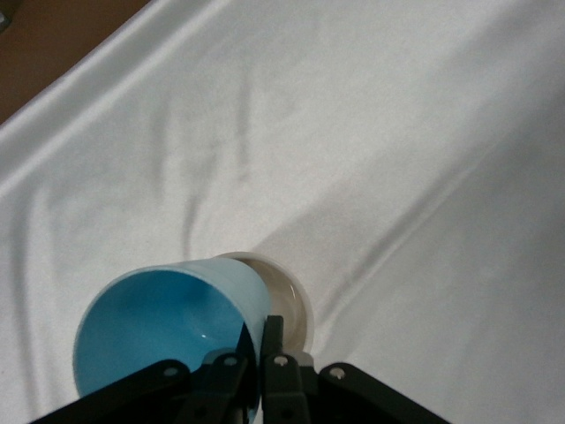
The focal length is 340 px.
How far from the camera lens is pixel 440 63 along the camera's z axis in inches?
12.80

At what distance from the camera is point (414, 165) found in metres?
0.31

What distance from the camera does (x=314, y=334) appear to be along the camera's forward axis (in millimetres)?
296

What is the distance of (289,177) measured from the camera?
1.040 feet

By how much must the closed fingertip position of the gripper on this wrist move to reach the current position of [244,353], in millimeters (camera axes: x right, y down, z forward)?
(-5, -10, -36)

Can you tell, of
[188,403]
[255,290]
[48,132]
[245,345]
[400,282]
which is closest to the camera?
[188,403]

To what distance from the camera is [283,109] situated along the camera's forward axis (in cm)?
32.5

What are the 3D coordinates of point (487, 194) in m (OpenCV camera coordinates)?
(0.184, -0.019, 0.309)

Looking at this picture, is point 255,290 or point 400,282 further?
point 400,282

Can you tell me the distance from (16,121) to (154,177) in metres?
0.14

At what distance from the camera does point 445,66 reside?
32.4cm

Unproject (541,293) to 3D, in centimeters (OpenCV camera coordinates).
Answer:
(22.5, 6.8, 29.7)

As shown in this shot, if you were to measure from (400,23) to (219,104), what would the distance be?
19.4cm

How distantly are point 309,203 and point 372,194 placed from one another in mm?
59

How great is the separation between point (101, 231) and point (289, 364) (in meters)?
0.27

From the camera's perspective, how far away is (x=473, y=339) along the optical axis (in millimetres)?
295

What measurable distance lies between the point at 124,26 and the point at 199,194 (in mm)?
179

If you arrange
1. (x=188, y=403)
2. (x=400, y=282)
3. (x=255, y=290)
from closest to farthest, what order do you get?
(x=188, y=403) → (x=255, y=290) → (x=400, y=282)

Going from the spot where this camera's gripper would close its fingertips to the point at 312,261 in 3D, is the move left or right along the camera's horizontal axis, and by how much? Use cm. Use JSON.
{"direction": "right", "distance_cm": 3.4}

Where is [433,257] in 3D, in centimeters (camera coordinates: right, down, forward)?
(13.2, 3.7, 30.4)

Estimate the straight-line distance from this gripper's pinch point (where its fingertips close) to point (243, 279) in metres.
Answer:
0.03

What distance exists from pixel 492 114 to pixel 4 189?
0.47 metres

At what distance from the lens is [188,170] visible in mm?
321

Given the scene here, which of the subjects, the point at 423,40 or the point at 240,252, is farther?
the point at 423,40

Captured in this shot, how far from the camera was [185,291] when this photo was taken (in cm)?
20.6

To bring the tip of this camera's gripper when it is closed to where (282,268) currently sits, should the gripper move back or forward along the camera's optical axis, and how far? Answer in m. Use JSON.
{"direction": "forward", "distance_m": 0.137}
